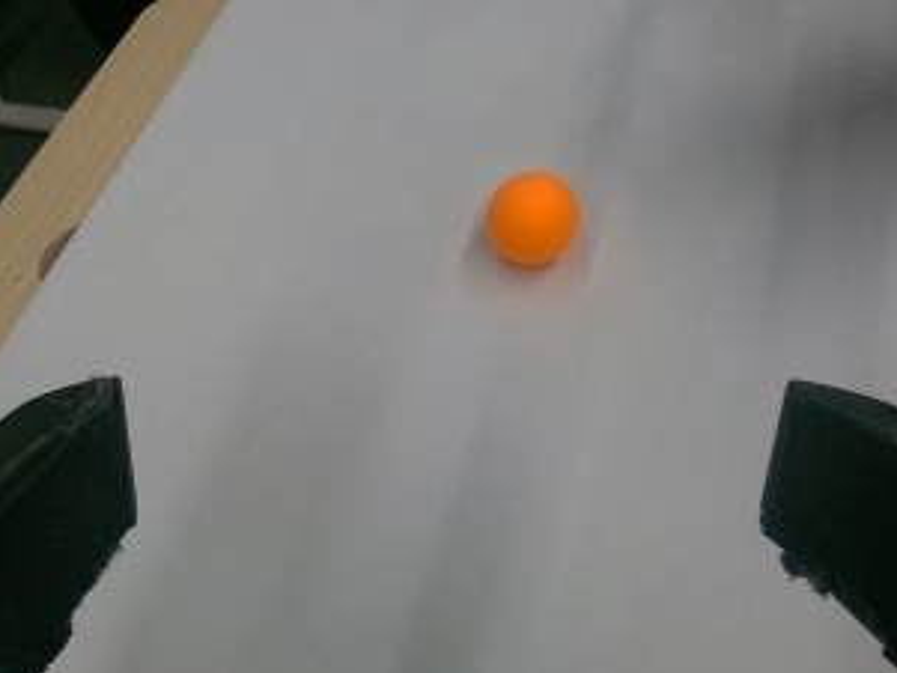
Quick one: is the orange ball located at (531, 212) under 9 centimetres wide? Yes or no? yes
